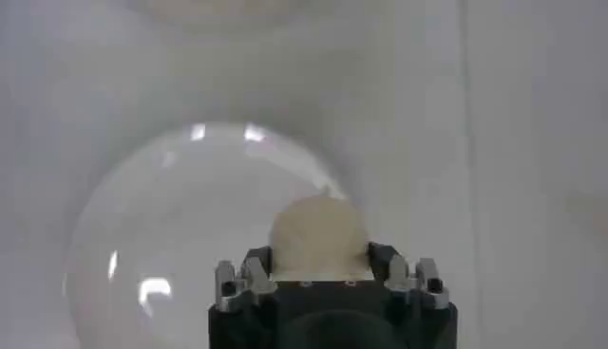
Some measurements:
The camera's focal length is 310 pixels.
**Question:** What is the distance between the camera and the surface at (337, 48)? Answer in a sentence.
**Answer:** The image puts the surface at (337, 48) at a depth of 40.5 centimetres.

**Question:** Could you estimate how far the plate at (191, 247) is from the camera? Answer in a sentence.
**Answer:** The estimated depth of the plate at (191, 247) from the camera is 35.0 centimetres.

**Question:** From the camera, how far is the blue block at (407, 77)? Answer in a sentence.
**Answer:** I'd need a view that shows the blue block, and this one doesn't.

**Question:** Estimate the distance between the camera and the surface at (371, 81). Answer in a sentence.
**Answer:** The distance between the lens and the surface at (371, 81) is 41.4 centimetres.

